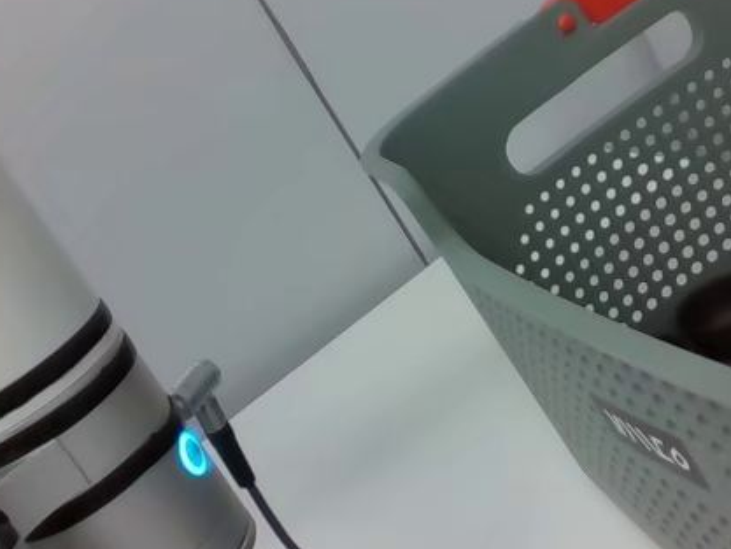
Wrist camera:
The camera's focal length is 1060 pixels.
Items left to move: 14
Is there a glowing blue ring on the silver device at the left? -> Yes, a blue ring is glowing on the silver device.
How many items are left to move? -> There are 14 items left to move.
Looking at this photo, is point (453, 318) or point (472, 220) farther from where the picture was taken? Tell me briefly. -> Point (453, 318), I'd say.
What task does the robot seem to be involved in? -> Moving items into or out of a basket
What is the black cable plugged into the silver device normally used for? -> Carrying power or signals
